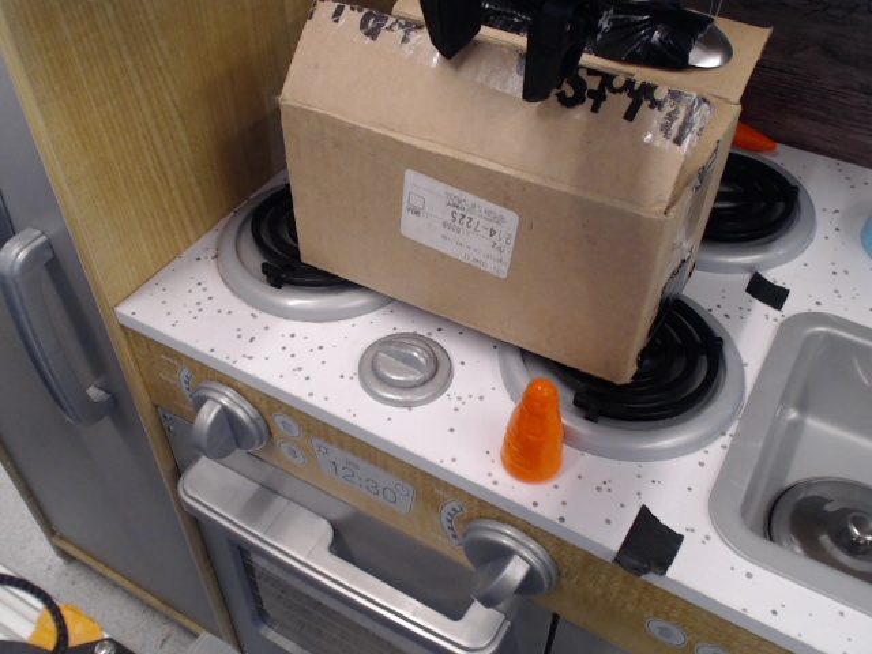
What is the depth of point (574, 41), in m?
0.346
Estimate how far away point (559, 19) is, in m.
0.327
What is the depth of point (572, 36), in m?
0.342
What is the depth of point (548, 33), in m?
0.336
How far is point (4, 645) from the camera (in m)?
0.267
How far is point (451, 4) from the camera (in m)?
0.374
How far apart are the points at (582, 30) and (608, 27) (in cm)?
1.1
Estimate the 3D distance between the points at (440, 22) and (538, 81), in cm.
5.5
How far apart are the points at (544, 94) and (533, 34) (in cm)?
3.2
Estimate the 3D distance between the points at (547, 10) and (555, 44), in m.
0.014
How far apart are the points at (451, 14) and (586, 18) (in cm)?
7.4
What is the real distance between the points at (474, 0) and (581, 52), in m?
0.059
